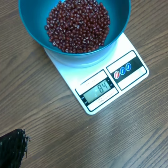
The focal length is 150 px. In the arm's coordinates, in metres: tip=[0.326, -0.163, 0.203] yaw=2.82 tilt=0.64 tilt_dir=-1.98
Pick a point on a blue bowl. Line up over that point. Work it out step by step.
Blue bowl: pixel (120, 19)
Going straight down, the gripper lands at: (92, 120)
Offset right in the picture ≈ 0.042 m
Offset up in the picture ≈ 0.170 m
Picture right, in the arm's axes = (cos(yaw), sin(yaw)) = (cos(2.82), sin(2.82)) = (-0.949, 0.316)
Picture up, in the arm's axes = (-sin(yaw), cos(yaw)) = (-0.316, -0.949)
Move = offset right × picture right + offset up × picture up = 0.042 × (-0.949, 0.316) + 0.170 × (-0.316, -0.949) = (-0.094, -0.148) m
Target = tip + move = (0.326, -0.163) + (-0.094, -0.148) = (0.232, -0.311) m
Distance to move = √((-0.094)² + (-0.148)²) = 0.175 m
Lined up before moving (within 0.02 m)? 0.175 ≥ 0.02, so no
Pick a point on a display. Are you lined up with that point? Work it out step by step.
Display: pixel (98, 89)
Going straight down, the gripper lands at: (92, 120)
Offset right in the picture ≈ 0.010 m
Offset up in the picture ≈ 0.059 m
Picture right, in the arm's axes = (cos(yaw), sin(yaw)) = (cos(2.82), sin(2.82)) = (-0.949, 0.316)
Picture up, in the arm's axes = (-sin(yaw), cos(yaw)) = (-0.316, -0.949)
Move = offset right × picture right + offset up × picture up = 0.010 × (-0.949, 0.316) + 0.059 × (-0.316, -0.949) = (-0.028, -0.053) m
Target = tip + move = (0.326, -0.163) + (-0.028, -0.053) = (0.298, -0.216) m
Distance to move = √((-0.028)² + (-0.053)²) = 0.060 m
Lined up (within 0.02 m)? 0.060 ≥ 0.02, so no
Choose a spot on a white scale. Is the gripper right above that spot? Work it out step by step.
White scale: pixel (131, 48)
Going straight down, the gripper lands at: (92, 120)
Offset right in the picture ≈ 0.076 m
Offset up in the picture ≈ 0.143 m
Picture right, in the arm's axes = (cos(yaw), sin(yaw)) = (cos(2.82), sin(2.82)) = (-0.949, 0.316)
Picture up, in the arm's axes = (-sin(yaw), cos(yaw)) = (-0.316, -0.949)
Move = offset right × picture right + offset up × picture up = 0.076 × (-0.949, 0.316) + 0.143 × (-0.316, -0.949) = (-0.117, -0.112) m
Target = tip + move = (0.326, -0.163) + (-0.117, -0.112) = (0.209, -0.275) m
Distance to move = √((-0.117)² + (-0.112)²) = 0.162 m
Lined up (within 0.02 m)? 0.162 ≥ 0.02, so no
